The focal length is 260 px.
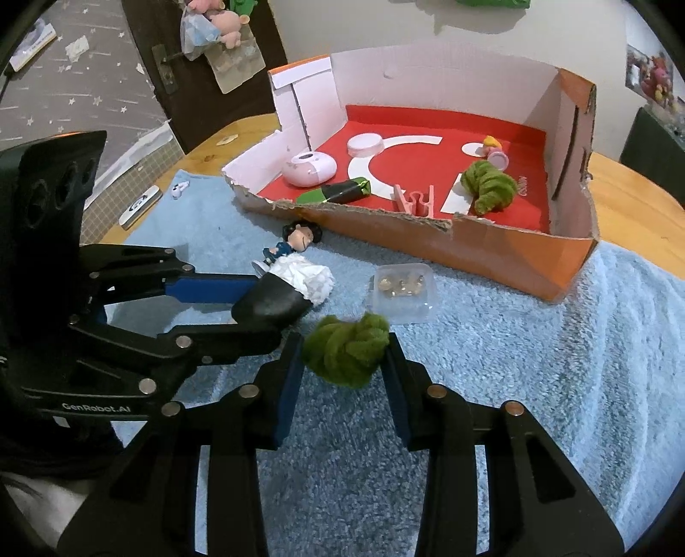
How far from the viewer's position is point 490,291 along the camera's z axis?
0.445 ft

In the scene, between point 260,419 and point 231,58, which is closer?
point 260,419

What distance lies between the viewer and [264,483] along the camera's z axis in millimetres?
97

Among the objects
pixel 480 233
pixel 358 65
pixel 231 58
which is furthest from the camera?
pixel 231 58

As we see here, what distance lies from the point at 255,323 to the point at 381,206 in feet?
0.409

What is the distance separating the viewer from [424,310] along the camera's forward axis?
0.458 ft

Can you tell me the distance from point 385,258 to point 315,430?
11.1 centimetres

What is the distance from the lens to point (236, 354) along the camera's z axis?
0.109 meters

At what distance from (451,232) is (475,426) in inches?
3.00

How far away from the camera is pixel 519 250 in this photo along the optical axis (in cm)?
9.8

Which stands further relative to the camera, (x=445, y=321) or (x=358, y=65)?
(x=358, y=65)

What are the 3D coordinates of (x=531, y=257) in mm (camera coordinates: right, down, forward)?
(88, -7, 98)

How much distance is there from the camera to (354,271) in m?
0.168

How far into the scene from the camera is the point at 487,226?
0.096 meters

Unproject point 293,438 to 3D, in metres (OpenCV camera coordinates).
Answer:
(-0.023, 0.082, 0.111)

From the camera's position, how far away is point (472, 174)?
0.537 feet

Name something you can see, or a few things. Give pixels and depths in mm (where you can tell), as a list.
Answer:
- clear plastic box (403, 296)
- dark-haired figurine (298, 240): 179 mm
- green-black packet (338, 193): 192 mm
- small doll (495, 152): 186 mm
- pink oval case (308, 169): 213 mm
- white lid (365, 145): 249 mm

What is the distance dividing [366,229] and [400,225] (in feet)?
0.099
